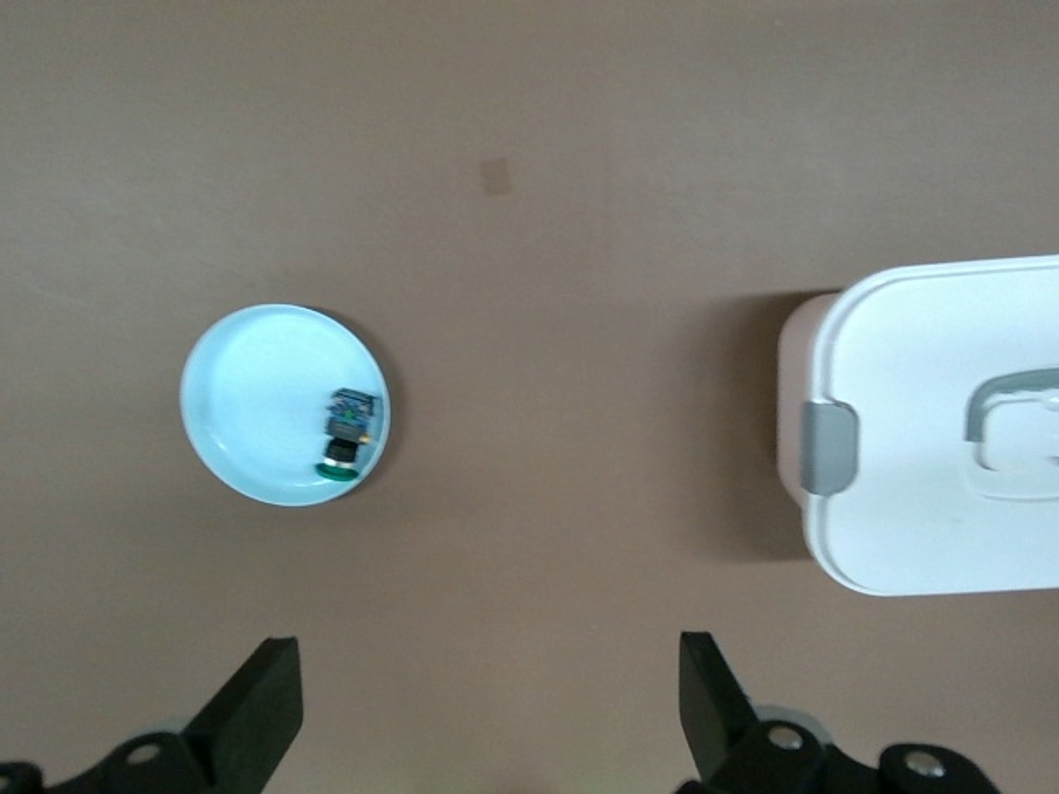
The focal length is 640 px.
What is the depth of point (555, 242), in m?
0.561
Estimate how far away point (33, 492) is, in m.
0.611
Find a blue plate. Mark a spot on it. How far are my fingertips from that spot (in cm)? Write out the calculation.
Where the fingertips would meet: at (494, 646), depth ~ 16.4 cm
Blue plate: at (262, 373), depth ~ 58.4 cm
Ahead = object depth - fingertip depth = 58.4 - 16.4 = 42.0 cm
Right of the fingertips ~ -23.8 cm
Down from the fingertips ~ -9.1 cm
Straight-line distance = sqrt(ahead**2 + right**2 + down**2) = sqrt(42.0**2 + (-23.8)**2 + (-9.1)**2) = 49.1 cm
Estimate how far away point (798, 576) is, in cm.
62.6
